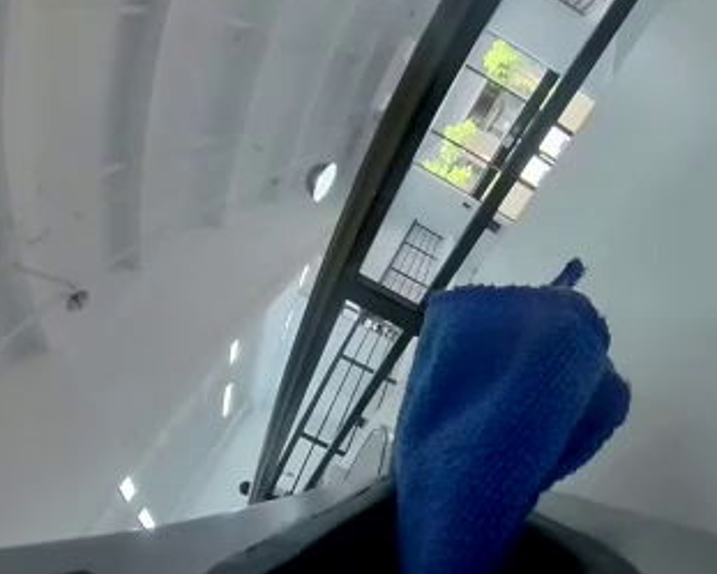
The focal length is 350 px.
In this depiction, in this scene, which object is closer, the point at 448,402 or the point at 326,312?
the point at 448,402

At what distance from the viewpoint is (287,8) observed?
3833 millimetres

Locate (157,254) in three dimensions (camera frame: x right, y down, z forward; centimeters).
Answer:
(-247.9, -41.4, 419.0)

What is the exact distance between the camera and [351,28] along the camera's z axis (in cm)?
488.2

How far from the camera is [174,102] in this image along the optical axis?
136.98 inches

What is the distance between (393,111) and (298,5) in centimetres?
475.7

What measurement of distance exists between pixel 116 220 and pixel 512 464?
4.501 m

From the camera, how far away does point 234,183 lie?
504.7 cm

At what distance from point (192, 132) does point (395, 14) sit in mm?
3996

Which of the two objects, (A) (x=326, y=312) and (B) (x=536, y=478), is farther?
(A) (x=326, y=312)

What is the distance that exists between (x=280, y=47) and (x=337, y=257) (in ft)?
15.428

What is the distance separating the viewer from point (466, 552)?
7.0cm

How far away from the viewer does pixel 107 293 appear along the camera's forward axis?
361.3 centimetres

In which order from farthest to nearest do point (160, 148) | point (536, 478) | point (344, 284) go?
point (160, 148)
point (344, 284)
point (536, 478)

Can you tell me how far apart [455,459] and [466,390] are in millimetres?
19

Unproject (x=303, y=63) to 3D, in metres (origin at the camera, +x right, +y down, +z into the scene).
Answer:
(-0.878, -3.180, 4.666)

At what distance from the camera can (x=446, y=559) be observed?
7.1 centimetres

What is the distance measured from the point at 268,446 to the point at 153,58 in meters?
3.659

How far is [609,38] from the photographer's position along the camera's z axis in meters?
0.426

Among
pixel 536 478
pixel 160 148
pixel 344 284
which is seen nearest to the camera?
pixel 536 478

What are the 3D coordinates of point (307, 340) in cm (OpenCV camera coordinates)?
(-13.4, 13.7, 91.9)

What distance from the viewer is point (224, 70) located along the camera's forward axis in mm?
3769
